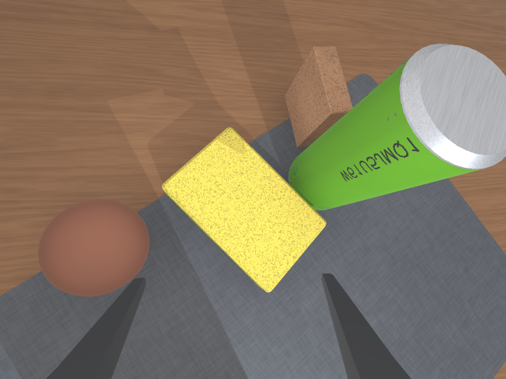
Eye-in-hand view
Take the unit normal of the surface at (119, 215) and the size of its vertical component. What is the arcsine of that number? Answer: Roughly 37°
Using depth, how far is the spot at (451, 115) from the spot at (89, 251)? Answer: Roughly 6.6 inches
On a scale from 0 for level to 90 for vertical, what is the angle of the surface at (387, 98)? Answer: Roughly 90°
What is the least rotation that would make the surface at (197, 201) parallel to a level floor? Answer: Roughly 0°
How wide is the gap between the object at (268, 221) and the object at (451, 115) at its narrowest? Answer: Roughly 0.2 inches
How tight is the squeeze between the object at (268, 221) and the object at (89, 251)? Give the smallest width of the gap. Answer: Roughly 0.9 inches
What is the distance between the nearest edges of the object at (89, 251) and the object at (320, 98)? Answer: Roughly 5.3 inches
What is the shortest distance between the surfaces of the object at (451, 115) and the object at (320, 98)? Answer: Roughly 0.2 inches
